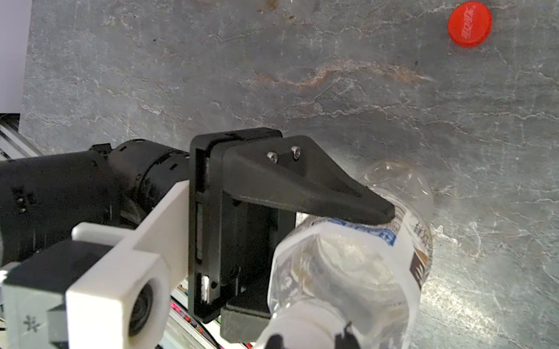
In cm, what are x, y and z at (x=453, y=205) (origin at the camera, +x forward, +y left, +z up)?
(27.0, -13.8, -2.3)

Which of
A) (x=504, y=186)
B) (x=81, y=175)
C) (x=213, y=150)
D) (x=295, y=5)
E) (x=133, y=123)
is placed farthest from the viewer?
(x=133, y=123)

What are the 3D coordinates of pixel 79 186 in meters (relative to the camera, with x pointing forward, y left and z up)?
(0.220, 0.117, -0.006)

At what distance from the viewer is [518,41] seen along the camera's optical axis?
0.762 feet

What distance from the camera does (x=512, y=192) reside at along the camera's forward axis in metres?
0.247

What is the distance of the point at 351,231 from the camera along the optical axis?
0.472ft

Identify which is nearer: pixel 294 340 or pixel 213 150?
pixel 294 340

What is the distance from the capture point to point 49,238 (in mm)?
203

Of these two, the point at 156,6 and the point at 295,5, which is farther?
the point at 156,6

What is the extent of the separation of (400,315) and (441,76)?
0.195 m

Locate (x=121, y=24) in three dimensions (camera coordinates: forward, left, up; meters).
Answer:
(0.453, 0.195, 0.177)

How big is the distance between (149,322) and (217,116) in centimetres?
27.0

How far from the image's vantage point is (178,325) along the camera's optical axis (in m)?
0.463

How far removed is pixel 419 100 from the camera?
273 mm

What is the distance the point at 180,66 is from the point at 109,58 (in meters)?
0.129

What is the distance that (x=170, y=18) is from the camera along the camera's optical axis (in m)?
0.406

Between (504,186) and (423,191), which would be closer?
(504,186)

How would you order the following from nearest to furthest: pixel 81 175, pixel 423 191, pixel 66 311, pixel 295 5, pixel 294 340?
1. pixel 294 340
2. pixel 66 311
3. pixel 81 175
4. pixel 423 191
5. pixel 295 5

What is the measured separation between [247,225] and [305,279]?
0.065 metres

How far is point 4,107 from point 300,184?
26.69 inches

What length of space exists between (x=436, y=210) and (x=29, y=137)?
24.68 inches

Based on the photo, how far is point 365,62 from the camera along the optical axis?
0.293 meters

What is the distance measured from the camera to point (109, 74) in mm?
477
